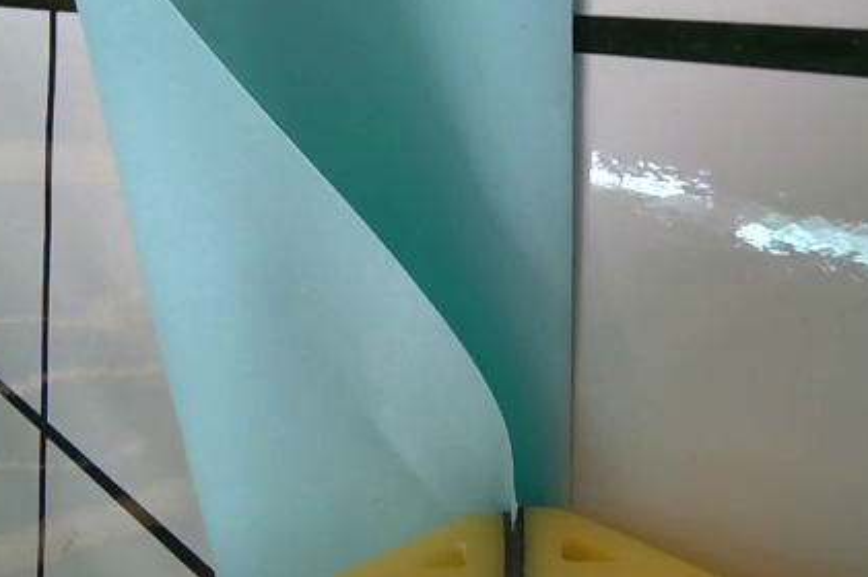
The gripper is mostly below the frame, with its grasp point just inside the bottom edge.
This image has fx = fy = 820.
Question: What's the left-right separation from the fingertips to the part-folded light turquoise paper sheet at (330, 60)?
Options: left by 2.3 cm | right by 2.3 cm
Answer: left by 2.3 cm

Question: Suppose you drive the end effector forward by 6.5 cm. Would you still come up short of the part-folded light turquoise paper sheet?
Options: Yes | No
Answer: No

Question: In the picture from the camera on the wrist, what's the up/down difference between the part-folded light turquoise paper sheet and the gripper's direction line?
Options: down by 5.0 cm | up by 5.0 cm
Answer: up by 5.0 cm

